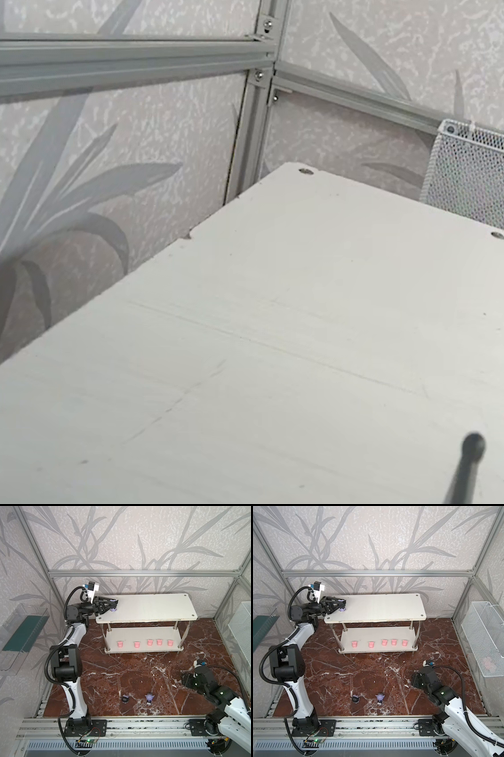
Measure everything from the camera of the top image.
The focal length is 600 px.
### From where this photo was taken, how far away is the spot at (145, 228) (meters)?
about 0.753m

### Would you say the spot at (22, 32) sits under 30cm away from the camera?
no

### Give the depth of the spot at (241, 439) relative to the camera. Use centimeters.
about 20.2cm

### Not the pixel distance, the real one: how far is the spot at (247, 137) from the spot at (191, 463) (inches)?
about 28.3in

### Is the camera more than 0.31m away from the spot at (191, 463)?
no

